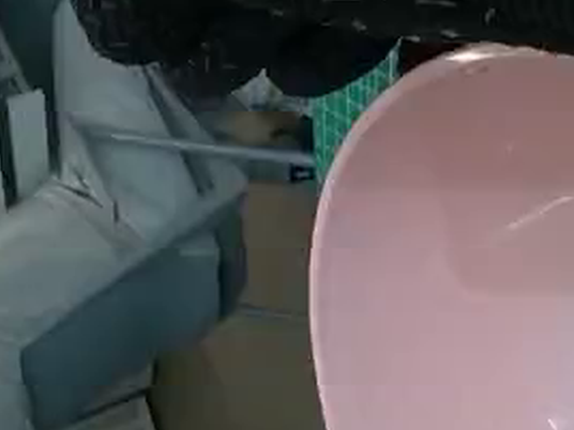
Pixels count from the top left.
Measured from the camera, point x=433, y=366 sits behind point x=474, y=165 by 4.0 centimetres.
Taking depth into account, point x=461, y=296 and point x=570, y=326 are 2.7 centimetres apart.
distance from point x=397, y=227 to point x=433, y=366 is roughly 4.2 centimetres
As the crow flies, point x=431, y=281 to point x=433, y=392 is 3.2 centimetres.
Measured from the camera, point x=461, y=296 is 21.0 centimetres away.
